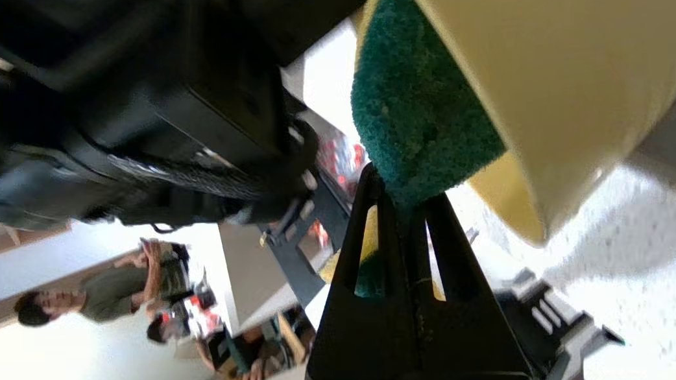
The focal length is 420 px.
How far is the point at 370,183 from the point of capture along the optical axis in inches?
4.37

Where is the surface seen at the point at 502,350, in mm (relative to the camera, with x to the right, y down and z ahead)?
(31, 30, 76)

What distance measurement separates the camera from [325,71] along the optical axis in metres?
0.382

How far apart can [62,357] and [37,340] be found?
22.6 centimetres

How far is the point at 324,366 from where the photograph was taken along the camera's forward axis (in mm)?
73

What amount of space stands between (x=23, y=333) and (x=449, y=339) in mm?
3975

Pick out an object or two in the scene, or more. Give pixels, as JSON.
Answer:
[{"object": "green-faced sponge", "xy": [414, 105]}, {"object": "bowl", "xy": [558, 52]}]

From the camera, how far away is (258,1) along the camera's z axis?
6.27 inches

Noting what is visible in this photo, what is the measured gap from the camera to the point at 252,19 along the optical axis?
0.161 metres

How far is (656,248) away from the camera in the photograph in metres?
0.198

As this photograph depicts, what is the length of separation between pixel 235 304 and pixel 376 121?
5.416ft

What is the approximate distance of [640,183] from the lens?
0.636 feet

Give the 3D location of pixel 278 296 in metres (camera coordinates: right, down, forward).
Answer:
(-0.253, 0.447, 1.767)

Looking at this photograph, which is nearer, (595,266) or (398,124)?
(398,124)

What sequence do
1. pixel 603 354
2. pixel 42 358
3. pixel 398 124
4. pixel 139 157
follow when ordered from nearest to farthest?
pixel 398 124
pixel 139 157
pixel 603 354
pixel 42 358

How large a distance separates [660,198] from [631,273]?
4.8 cm

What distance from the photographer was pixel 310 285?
0.570m

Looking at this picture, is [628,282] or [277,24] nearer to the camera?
[277,24]
